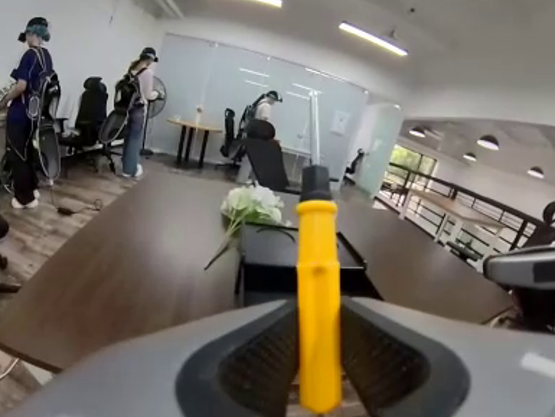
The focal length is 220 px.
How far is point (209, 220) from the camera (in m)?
0.57
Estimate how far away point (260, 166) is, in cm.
156.6
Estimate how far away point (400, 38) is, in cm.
345.0
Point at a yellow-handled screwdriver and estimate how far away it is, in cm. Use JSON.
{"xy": [316, 305], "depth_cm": 10.0}
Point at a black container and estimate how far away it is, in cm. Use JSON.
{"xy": [277, 250], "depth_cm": 39.7}
